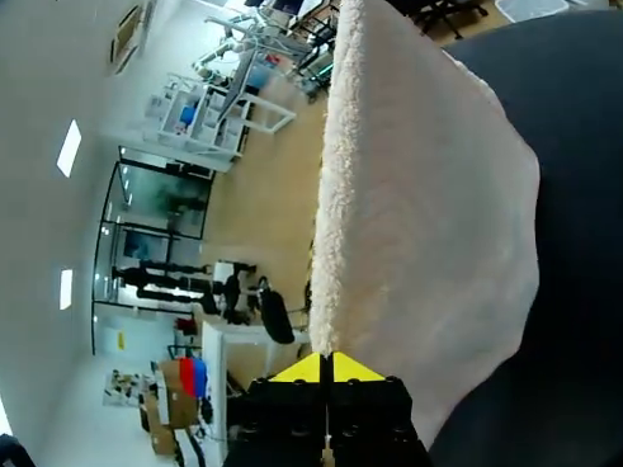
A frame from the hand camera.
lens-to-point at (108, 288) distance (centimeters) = 325
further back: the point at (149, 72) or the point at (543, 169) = point at (149, 72)
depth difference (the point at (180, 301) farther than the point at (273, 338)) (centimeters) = 117
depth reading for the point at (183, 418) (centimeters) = 178
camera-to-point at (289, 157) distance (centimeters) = 251
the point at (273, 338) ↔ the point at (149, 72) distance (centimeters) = 380
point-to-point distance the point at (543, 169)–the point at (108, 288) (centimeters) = 470
